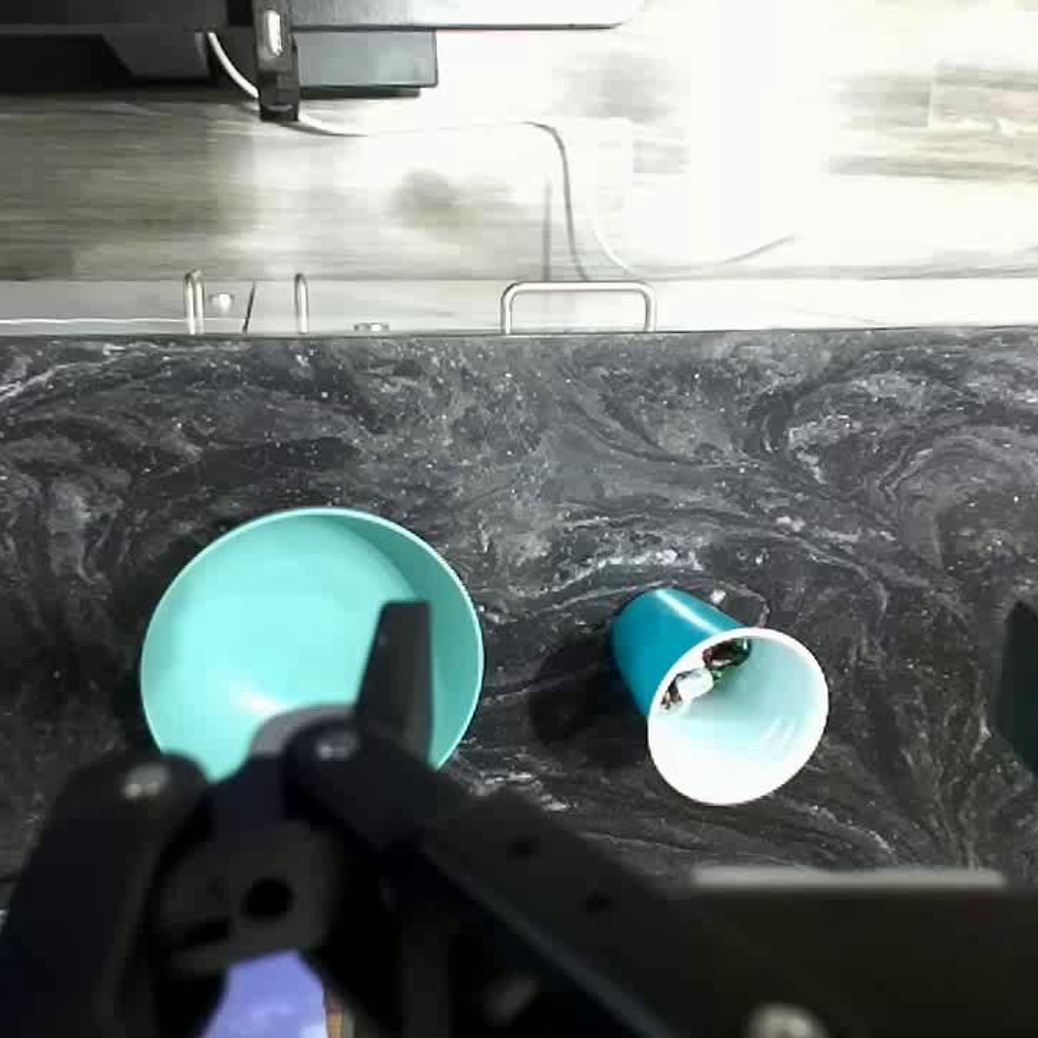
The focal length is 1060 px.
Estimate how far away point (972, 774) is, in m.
0.739
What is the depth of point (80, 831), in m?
0.099
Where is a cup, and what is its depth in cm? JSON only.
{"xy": [727, 682], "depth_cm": 61.3}
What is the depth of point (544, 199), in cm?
127.5
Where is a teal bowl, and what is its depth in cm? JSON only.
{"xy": [265, 614], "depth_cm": 57.7}
